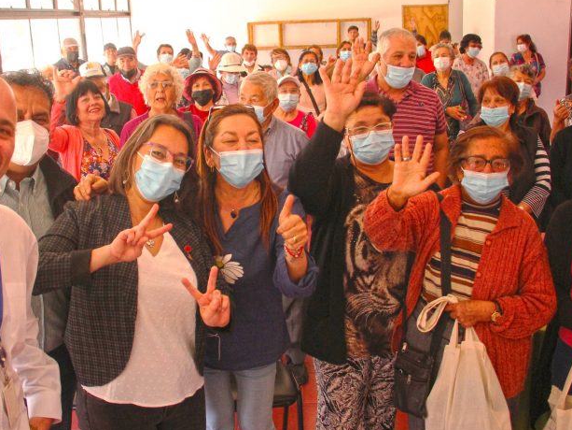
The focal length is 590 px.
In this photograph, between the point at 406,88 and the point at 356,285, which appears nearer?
the point at 356,285

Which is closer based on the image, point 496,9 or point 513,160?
point 513,160

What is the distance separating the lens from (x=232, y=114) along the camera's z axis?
2086 millimetres

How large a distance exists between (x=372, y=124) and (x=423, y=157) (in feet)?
0.95

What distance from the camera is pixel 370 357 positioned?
228cm

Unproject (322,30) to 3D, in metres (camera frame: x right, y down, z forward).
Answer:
(0.80, -4.10, 13.17)

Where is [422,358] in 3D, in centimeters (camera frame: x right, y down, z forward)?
(47, 50, 207)

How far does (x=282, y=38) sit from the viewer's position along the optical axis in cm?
1317

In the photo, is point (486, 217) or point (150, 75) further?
point (150, 75)

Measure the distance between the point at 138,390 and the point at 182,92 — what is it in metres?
2.38

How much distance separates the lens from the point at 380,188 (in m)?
2.22

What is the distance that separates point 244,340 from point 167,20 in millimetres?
12770

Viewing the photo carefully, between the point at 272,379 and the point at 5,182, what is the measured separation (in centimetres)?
124

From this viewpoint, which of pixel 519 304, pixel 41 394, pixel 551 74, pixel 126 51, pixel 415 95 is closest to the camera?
pixel 41 394

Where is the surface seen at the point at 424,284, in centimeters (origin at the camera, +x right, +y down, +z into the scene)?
(49, 25, 212)

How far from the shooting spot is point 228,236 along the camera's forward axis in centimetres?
203

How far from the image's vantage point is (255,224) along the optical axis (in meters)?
2.05

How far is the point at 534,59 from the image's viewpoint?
8504 millimetres

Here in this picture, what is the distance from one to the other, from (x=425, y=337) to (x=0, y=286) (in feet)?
4.57

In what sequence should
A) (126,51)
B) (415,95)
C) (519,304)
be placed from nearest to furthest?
(519,304)
(415,95)
(126,51)

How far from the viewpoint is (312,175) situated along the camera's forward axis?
6.68ft

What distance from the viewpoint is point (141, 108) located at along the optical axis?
5820 mm

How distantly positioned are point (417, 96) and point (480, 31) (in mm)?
8020
